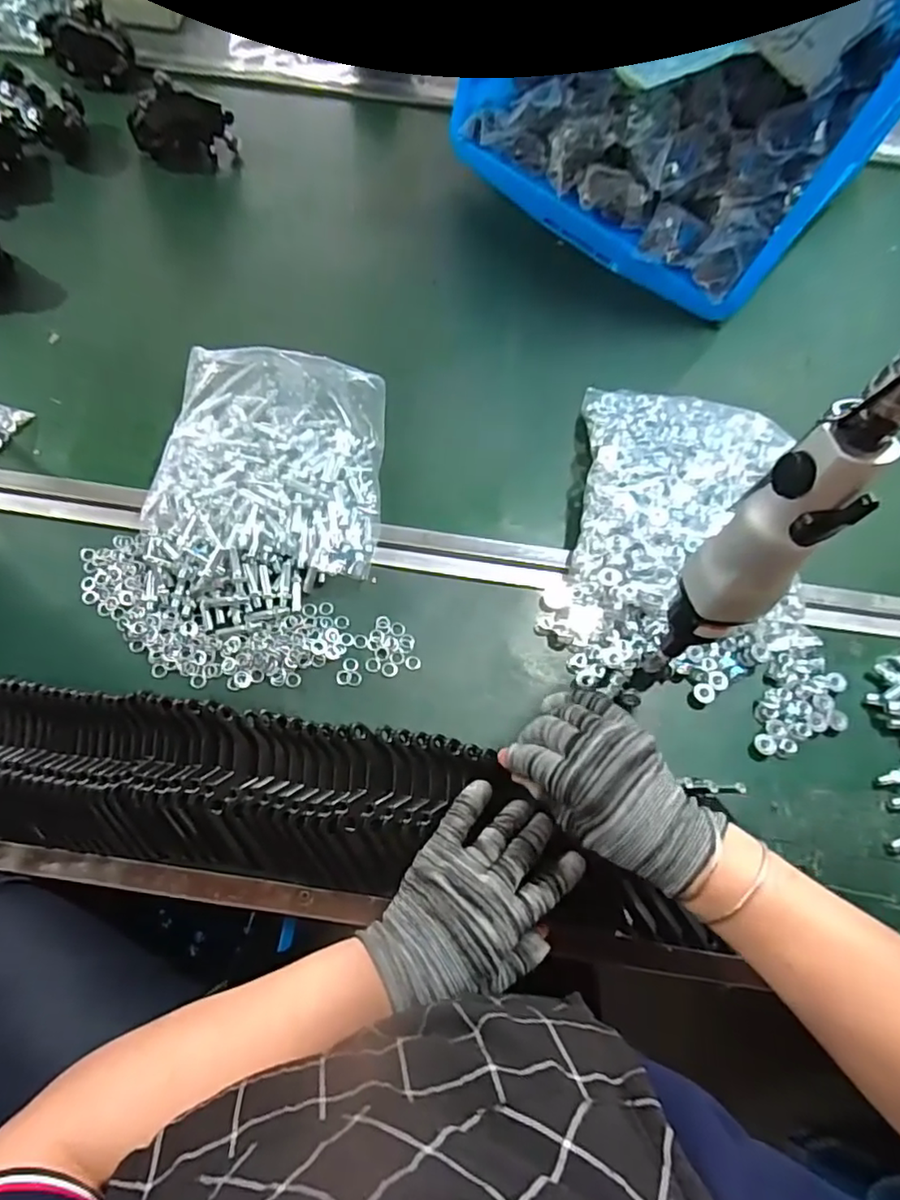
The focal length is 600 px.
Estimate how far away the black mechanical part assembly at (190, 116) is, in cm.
66.9
